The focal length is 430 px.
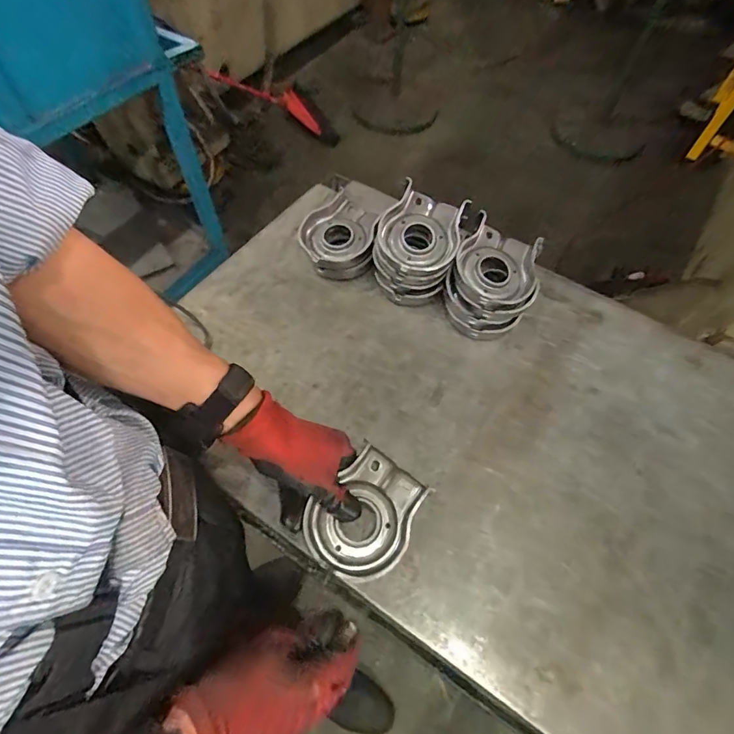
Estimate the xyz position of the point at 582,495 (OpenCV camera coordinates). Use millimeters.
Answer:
(235, 139, 466)

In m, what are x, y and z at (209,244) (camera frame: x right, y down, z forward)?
(-0.505, -0.394, 1.400)

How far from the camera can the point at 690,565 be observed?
0.432 metres

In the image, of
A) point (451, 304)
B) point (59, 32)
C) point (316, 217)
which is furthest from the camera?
point (59, 32)

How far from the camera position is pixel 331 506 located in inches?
16.63

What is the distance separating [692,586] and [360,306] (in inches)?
18.66

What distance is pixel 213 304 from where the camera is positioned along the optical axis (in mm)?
579

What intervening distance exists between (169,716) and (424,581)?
228 millimetres

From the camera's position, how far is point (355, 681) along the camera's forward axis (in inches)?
37.17

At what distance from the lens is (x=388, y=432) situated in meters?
0.501

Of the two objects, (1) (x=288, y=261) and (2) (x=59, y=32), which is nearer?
(1) (x=288, y=261)

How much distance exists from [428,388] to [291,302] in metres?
0.221

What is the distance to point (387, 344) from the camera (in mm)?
558

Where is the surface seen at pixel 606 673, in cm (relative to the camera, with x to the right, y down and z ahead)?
(21.6, 27.6, 38.6)

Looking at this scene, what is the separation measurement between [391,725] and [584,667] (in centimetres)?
78.8

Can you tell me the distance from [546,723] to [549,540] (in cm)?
15.0

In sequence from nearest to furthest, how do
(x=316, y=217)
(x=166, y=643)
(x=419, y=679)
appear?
1. (x=166, y=643)
2. (x=316, y=217)
3. (x=419, y=679)

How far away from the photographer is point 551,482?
1.553 ft

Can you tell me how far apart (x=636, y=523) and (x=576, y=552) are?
0.253 ft

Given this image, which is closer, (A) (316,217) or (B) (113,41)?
(A) (316,217)

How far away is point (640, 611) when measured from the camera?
0.410m

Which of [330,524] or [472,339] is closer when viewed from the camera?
[330,524]

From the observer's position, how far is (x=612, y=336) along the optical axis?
57.6cm
